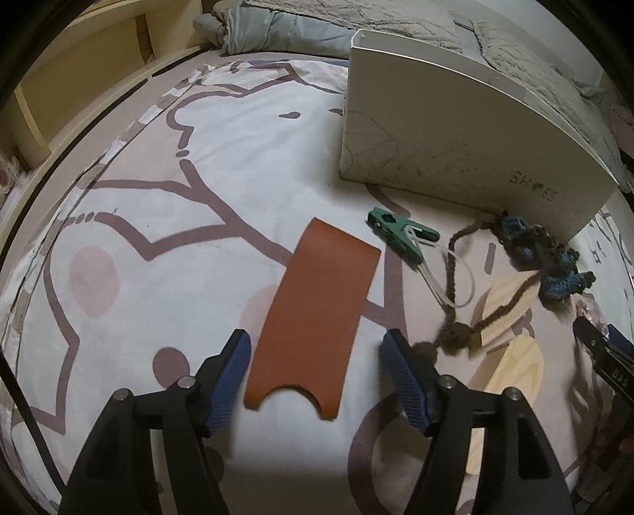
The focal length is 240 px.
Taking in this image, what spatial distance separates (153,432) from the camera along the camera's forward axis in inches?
3.32

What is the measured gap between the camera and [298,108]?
252 millimetres

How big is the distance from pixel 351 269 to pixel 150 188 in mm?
173

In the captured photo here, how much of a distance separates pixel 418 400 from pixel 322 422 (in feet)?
0.17

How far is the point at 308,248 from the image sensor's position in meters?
0.13

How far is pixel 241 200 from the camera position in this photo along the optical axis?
16.5 cm

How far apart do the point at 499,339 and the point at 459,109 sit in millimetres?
154

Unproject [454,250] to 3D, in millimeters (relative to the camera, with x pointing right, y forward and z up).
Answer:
(101, 155, 15)

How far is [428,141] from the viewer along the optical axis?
14.3 centimetres

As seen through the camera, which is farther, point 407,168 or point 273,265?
point 407,168

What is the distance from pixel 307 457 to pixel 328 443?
13 mm

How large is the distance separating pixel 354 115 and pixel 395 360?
0.500ft

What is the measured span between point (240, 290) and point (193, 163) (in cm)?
13.4

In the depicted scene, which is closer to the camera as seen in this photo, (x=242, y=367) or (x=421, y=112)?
(x=242, y=367)

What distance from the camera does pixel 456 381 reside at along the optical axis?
2.79 inches

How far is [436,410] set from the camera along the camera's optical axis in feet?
0.21

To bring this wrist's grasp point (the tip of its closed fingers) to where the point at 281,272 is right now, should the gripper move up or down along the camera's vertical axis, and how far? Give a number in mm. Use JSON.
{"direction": "up", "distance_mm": 34}

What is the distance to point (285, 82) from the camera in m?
0.29

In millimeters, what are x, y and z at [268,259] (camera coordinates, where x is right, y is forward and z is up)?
(-27, 143, 7)

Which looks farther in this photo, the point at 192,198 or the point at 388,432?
the point at 192,198

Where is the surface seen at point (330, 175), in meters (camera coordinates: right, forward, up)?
(0.013, 0.189, 0.079)

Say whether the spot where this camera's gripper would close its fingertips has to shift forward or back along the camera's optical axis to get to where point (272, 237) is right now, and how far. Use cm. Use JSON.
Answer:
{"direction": "forward", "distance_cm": 2.1}

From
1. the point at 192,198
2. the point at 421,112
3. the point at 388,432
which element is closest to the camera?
the point at 388,432

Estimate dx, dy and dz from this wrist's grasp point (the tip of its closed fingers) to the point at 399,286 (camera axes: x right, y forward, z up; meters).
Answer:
(0.050, 0.008, 0.026)

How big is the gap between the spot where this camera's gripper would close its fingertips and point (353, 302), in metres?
0.03

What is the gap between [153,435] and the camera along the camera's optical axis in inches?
3.28

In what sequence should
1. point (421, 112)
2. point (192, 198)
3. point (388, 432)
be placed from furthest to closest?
1. point (192, 198)
2. point (421, 112)
3. point (388, 432)
